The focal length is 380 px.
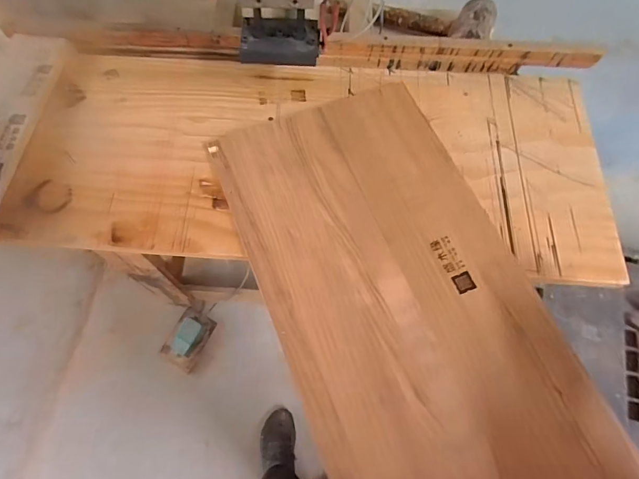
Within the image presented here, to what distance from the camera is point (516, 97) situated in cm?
58.6

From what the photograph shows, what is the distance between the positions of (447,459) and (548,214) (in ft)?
1.069

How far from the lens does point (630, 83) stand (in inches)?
64.31

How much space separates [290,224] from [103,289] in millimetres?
1019

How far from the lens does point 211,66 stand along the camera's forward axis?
569mm

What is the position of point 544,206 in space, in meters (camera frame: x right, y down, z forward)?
(0.287, -0.043, 0.524)

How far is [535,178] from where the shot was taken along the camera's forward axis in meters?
0.539

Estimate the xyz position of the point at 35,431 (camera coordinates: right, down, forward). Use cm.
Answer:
(-83.5, 56.6, 102.4)

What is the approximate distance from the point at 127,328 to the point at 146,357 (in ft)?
0.385

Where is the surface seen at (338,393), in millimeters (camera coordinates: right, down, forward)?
(19, 165, 410)

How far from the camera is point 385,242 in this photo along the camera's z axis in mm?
477

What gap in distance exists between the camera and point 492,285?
1.543 feet

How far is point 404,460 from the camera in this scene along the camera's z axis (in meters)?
0.393

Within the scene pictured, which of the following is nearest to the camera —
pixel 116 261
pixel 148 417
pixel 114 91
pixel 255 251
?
pixel 255 251

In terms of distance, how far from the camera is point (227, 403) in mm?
1133

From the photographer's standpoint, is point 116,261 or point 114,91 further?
point 116,261

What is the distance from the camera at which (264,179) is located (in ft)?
1.614

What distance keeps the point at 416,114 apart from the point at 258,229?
0.916ft

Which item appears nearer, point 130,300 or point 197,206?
point 197,206

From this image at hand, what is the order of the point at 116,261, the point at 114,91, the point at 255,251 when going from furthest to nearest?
the point at 116,261
the point at 114,91
the point at 255,251

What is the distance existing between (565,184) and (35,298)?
1.387m

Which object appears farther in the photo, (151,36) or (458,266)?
(151,36)

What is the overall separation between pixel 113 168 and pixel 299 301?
12.32 inches
